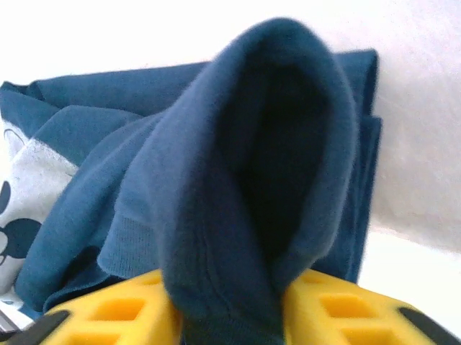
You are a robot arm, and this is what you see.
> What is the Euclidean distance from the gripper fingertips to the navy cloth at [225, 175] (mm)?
40 mm
